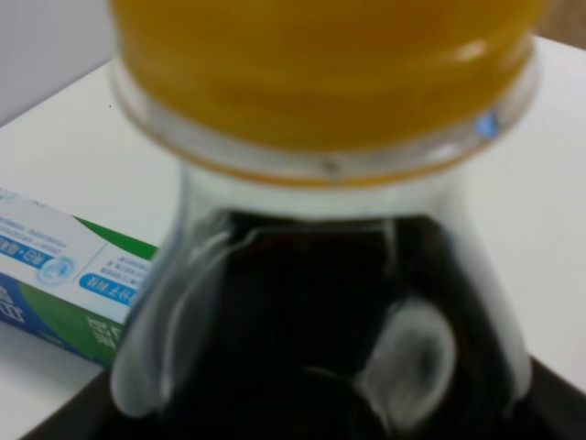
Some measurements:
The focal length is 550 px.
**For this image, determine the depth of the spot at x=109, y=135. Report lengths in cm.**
38.5 cm

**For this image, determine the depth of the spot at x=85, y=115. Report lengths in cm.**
39.8 cm

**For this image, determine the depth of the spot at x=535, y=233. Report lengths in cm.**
33.5 cm

